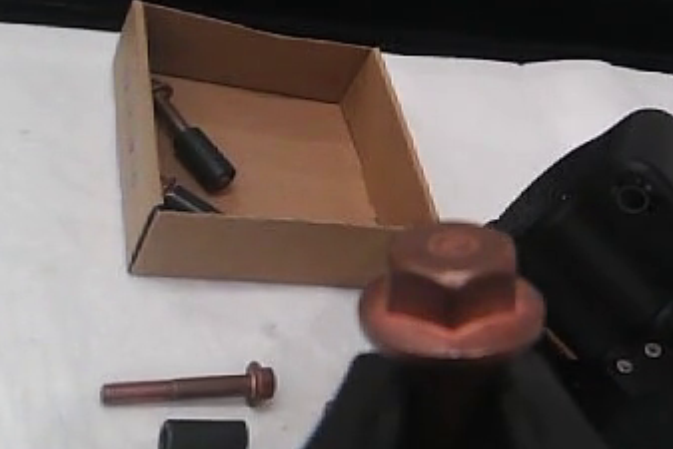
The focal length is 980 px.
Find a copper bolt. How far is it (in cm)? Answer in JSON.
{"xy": [256, 384], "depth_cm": 43.4}
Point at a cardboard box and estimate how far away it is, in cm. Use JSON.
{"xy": [304, 114], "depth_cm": 60.1}
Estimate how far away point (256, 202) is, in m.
0.531
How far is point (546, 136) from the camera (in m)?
0.712
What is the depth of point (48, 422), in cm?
39.5
